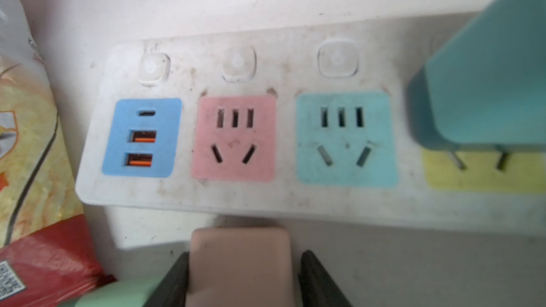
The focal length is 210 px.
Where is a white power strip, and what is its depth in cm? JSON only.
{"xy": [319, 132], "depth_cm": 8.2}
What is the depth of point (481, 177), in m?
0.069
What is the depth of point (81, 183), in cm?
9.5
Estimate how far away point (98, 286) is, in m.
0.105
